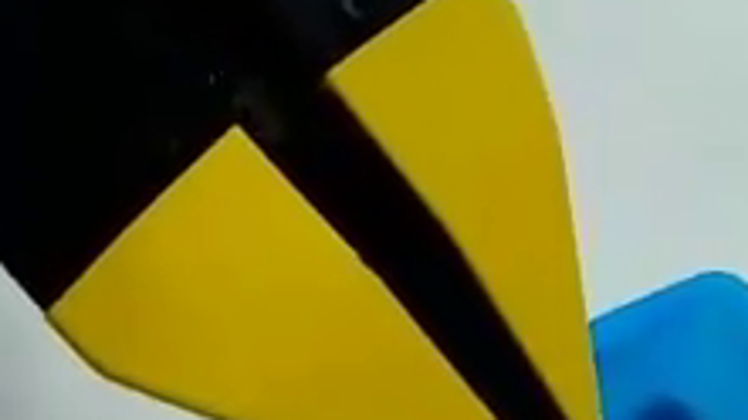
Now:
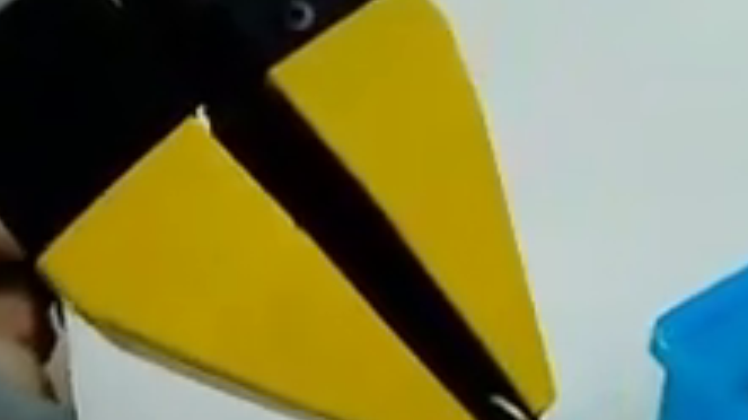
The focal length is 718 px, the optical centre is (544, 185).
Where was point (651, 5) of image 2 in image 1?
out of view
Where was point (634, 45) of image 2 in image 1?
hidden
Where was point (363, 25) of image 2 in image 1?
moved
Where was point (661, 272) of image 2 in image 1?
hidden
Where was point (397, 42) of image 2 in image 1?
moved
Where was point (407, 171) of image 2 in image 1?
moved
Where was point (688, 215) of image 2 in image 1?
hidden
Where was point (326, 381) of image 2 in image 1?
on the gripper
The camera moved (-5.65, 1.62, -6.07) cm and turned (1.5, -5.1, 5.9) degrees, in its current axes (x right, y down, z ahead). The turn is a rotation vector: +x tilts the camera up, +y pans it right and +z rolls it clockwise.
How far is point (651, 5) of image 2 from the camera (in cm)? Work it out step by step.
Same point in image 1: out of view, so can't triangulate
Depth by eye: about 53.3 cm
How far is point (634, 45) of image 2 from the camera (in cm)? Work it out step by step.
Same point in image 1: hidden, so can't triangulate
Depth by eye: about 47.7 cm
